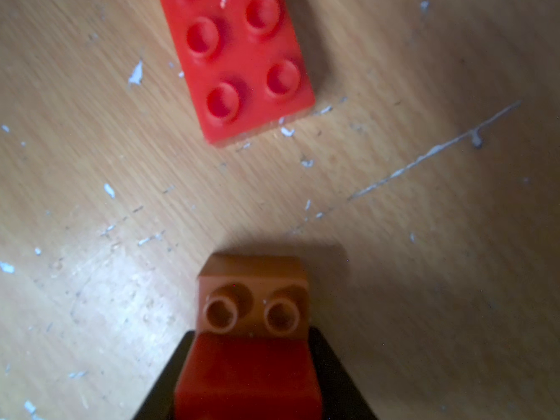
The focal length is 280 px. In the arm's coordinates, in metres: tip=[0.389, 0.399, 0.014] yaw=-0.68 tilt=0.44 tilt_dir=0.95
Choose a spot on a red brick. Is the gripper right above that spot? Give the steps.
Red brick: at (248, 379)
Spot straight below the gripper: (244, 345)
Gap right in the picture ≈ 0.002 m
Gap up in the picture ≈ 0.009 m (as if seen from straight overhead; perspective puts the point's pixel below the landing spot)
Picture right, in the arm's axes = (cos(yaw), sin(yaw)) = (cos(-0.68), sin(-0.68)) = (0.778, -0.629)
Picture up, in the arm's axes = (-sin(yaw), cos(yaw)) = (0.629, 0.778)
Move = gap right * picture right + gap up * picture up = 0.002 * (0.778, -0.629) + 0.009 * (0.629, 0.778) = (0.007, 0.006) m
Target = tip + move = (0.389, 0.399) + (0.007, 0.006) = (0.396, 0.405) m
Length of the move = sqrt(0.007^2 + 0.006^2) = 0.009 m
Lined up (within 0.02 m)? 0.009 < 0.02, so yes
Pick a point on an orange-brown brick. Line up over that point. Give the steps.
Orange-brown brick: at (250, 284)
Spot straight below the gripper: (244, 345)
Gap right in the picture ≈ 0.002 m
Gap up in the picture ≈ 0.025 m
Picture right, in the arm's axes = (cos(yaw), sin(yaw)) = (cos(-0.68), sin(-0.68)) = (0.778, -0.629)
Picture up, in the arm's axes = (-sin(yaw), cos(yaw)) = (0.629, 0.778)
Move = gap right * picture right + gap up * picture up = 0.002 * (0.778, -0.629) + 0.025 * (0.629, 0.778) = (0.017, 0.018) m
Target = tip + move = (0.389, 0.399) + (0.017, 0.018) = (0.406, 0.417) m
Length of the move = sqrt(0.017^2 + 0.018^2) = 0.025 m
Already lined up (within 0.02 m)? 0.025 >= 0.02, so no
